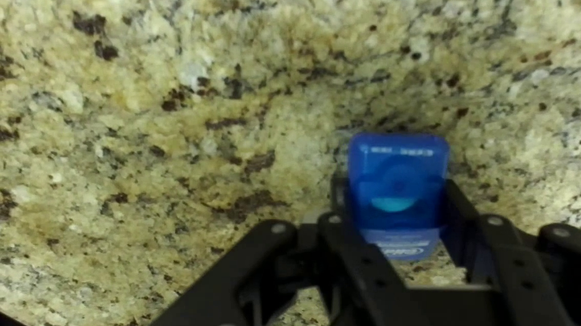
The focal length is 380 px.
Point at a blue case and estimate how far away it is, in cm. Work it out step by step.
Location: (399, 178)
Edge pixels: (348, 193), (441, 199)
Apparent size = √((441 − 348)² + (199 − 193)²) = 93 px
Actual size ≈ 3.8 cm
Depth = focal length × actual size ÷ apparent size = 380 × 3.8 ÷ 93 = 15.5 cm
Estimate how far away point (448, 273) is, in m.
0.206
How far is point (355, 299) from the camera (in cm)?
8.8
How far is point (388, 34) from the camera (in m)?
0.143
